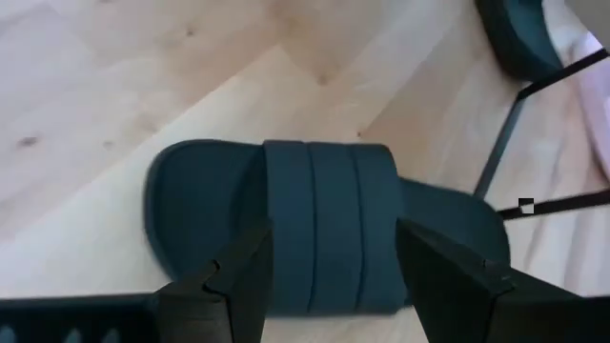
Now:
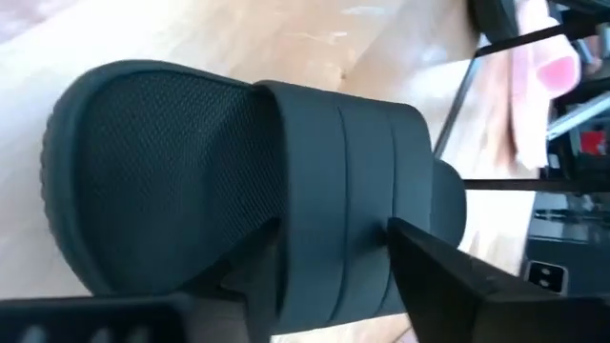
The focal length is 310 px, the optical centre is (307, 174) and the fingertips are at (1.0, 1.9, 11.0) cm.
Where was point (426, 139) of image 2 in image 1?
[392, 167]
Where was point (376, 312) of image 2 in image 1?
[354, 308]
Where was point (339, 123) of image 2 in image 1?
[308, 162]
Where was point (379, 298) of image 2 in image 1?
[354, 295]
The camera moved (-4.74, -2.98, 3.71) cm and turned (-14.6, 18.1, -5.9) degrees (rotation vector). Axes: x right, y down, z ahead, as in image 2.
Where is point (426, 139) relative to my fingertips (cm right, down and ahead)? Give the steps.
In image 1: (392, 167)
Lens distortion: small
Corrected for the turn = (392, 167) rotated by (14.6, -18.1, 5.9) degrees = (297, 91)
Parallax in x = 297 - 426 = -129 px
Pixels from centre = 297 - 307 = -10 px
Depth = (focal length * move right - pixels from centre * move ahead) / parallax = (310 * (-4.74) - (-10) * 3.71) / (-129) = (-1469.4 - (-37.1)) / (-129) = -1432.3 / (-129) = 11.1 cm
Right of the camera = (x - centre x) * depth / focal length = (426 - 307) * 11.1 / 310 = 4.3 cm
Down from the camera = (y - centre y) * depth / focal length = (139 - 174) * 11.1 / 310 = -1.3 cm
From the fingertips = (right, down, depth) - fingertips = (4.3, -1.3, 11.1) - (1.0, 1.9, 11.0) = (3.3, -3.2, 0.1) cm
Would the fingertips close on that exact spot? no
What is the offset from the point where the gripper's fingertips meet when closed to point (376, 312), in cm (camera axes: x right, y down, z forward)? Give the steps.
In image 1: (354, 308)
Lens distortion: small
Corrected for the turn = (354, 308) rotated by (14.6, -18.1, 5.9) degrees = (246, 221)
Parallax in x = 246 - 376 = -130 px
Pixels from centre = 246 - 307 = -61 px
Depth = (focal length * move right - pixels from centre * move ahead) / parallax = (310 * (-4.74) - (-61) * 3.71) / (-130) = (-1469.4 - (-226.31)) / (-130) = -1243.09 / (-130) = 9.6 cm
Right of the camera = (x - centre x) * depth / focal length = (376 - 307) * 9.6 / 310 = 2.1 cm
Down from the camera = (y - centre y) * depth / focal length = (312 - 174) * 9.6 / 310 = 4.3 cm
From the fingertips = (right, down, depth) - fingertips = (2.1, 4.3, 9.6) - (1.0, 1.9, 11.0) = (1.1, 2.4, -1.4) cm
Would the fingertips close on that exact spot? maybe
